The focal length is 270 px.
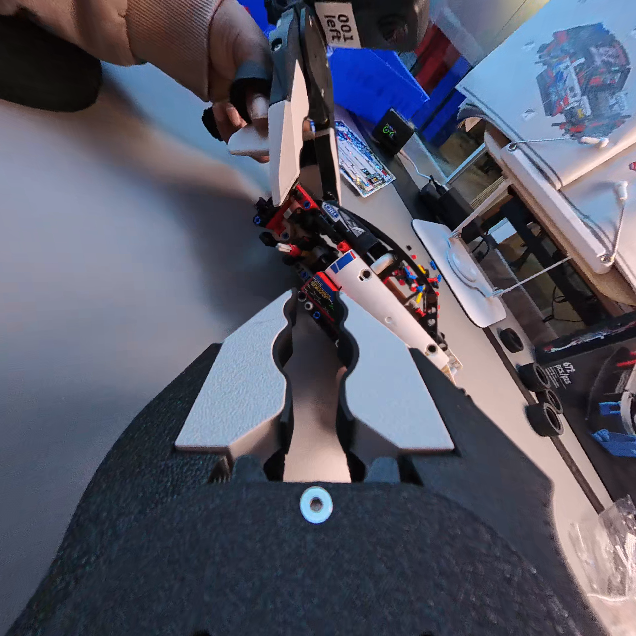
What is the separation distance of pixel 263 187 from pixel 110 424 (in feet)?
0.86

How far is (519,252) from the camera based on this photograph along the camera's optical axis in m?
3.55

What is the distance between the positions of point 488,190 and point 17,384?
2.85 m

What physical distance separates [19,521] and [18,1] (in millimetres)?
316

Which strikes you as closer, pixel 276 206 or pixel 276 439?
pixel 276 439

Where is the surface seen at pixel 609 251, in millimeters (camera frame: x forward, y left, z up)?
(322, -352, 81)

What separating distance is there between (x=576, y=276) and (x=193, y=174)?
183.9 centimetres

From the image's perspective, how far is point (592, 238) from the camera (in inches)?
12.90

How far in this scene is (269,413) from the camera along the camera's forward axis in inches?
2.77

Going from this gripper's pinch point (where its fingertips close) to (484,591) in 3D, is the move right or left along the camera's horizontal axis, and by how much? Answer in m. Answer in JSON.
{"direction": "right", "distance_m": 0.025}

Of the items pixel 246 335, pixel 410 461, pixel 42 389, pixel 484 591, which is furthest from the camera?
pixel 42 389

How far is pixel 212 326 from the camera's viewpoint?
7.56 inches

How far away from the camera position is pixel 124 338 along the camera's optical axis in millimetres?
159

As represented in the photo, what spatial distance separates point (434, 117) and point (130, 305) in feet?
17.97

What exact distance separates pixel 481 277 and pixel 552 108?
268mm

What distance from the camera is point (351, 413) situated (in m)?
0.07

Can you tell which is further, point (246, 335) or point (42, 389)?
point (42, 389)

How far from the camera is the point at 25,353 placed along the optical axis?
13.3cm

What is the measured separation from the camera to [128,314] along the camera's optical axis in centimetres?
16.7

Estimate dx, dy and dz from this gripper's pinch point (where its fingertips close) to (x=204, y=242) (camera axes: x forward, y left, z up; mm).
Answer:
(70, 95, 48)

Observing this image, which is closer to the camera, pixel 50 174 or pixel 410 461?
pixel 410 461

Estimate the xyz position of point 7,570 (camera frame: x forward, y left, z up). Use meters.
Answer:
(0.102, 0.119, -0.097)

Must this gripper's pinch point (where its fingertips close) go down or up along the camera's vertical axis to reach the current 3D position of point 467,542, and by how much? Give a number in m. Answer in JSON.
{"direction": "down", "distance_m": 0.052}

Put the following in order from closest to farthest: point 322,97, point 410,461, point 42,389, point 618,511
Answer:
point 410,461, point 42,389, point 322,97, point 618,511

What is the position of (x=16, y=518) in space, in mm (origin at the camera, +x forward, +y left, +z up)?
(109, 123, -82)

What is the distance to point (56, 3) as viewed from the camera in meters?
0.18

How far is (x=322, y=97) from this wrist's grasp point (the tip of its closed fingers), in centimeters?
18.1
